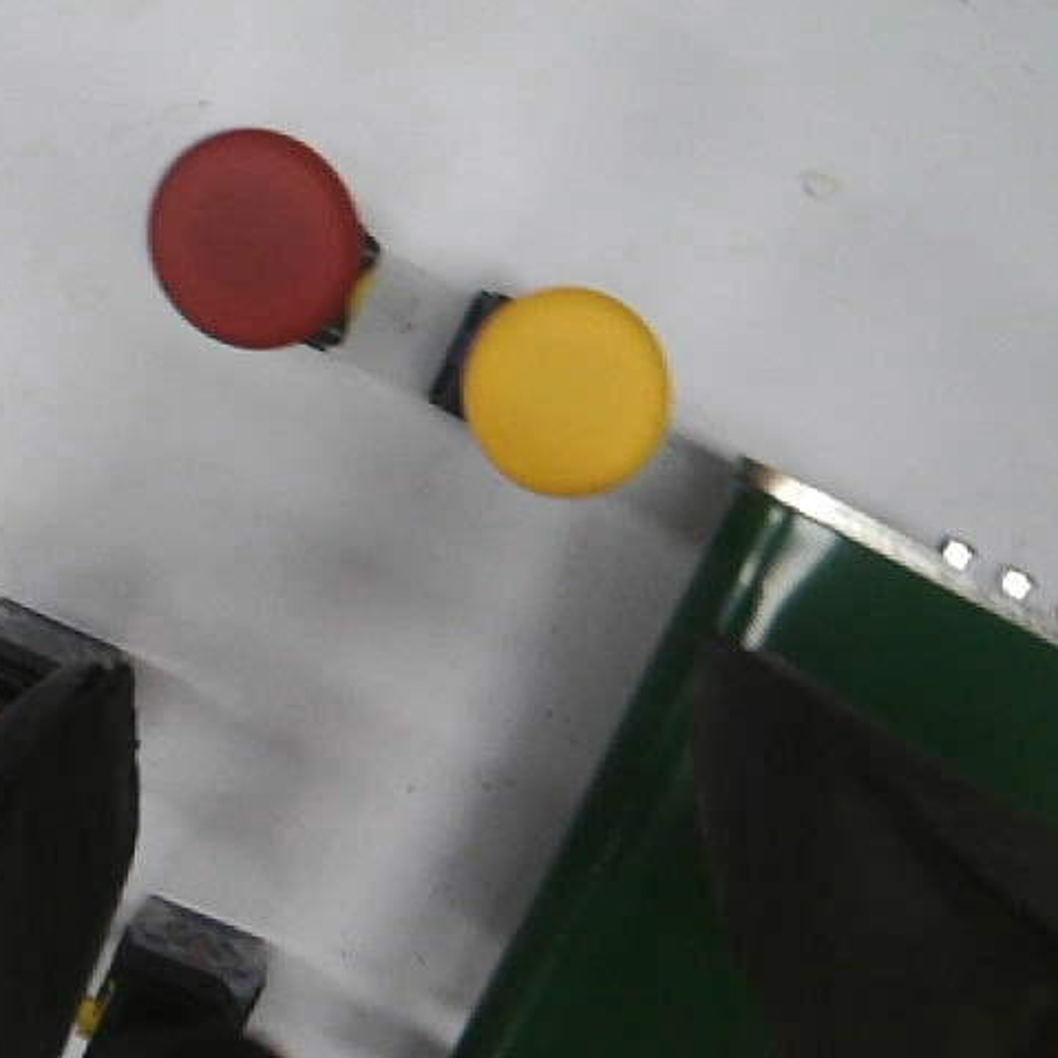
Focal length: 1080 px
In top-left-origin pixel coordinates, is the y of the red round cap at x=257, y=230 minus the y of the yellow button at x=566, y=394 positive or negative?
Negative.

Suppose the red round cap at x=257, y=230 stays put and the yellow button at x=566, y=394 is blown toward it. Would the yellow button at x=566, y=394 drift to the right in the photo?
No.

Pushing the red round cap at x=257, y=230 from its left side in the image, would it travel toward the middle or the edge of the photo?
The middle.

